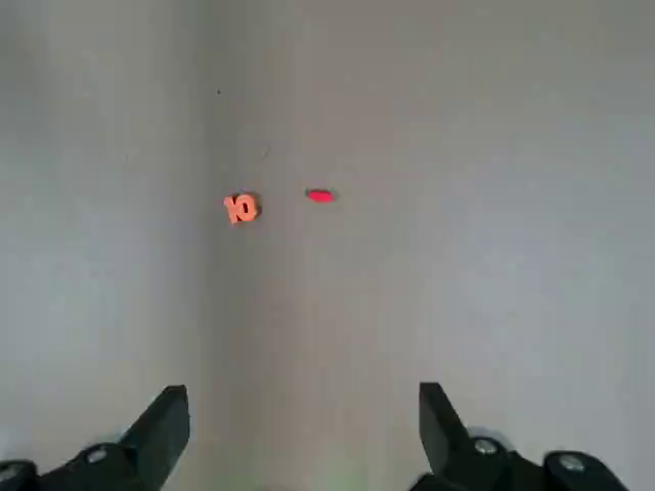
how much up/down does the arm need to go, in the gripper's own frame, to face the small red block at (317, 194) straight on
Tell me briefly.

Looks like 8 cm up.

